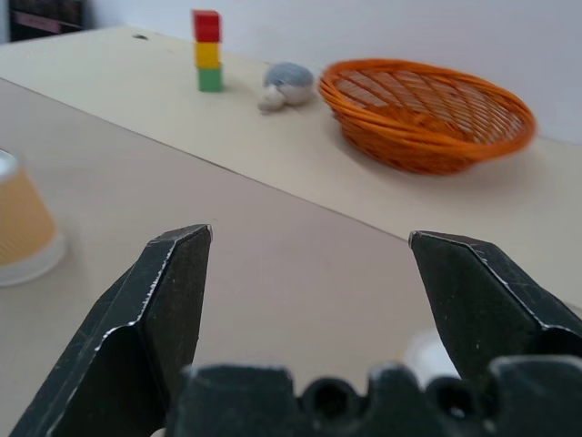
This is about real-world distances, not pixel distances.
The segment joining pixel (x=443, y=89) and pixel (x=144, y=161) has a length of 45.3 cm.
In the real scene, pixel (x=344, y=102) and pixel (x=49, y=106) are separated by 41.4 cm, point to point.
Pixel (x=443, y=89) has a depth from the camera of 56.0 cm.
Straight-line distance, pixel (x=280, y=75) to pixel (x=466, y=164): 29.9 cm.
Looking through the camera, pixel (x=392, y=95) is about 57.5 cm away.
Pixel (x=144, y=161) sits 41.9 cm from the camera.
